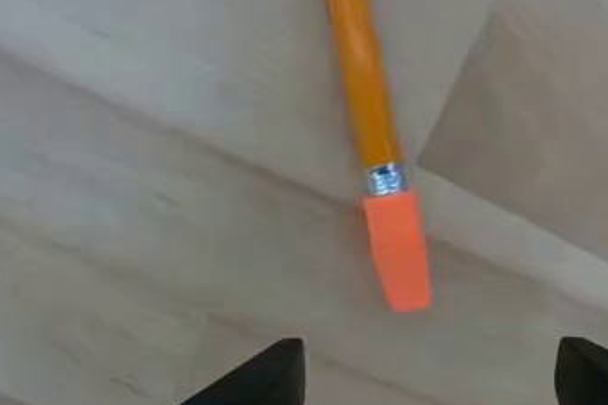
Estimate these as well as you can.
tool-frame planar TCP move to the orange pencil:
left 0.7 cm / up 2.6 cm
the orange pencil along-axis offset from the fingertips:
2.0 cm
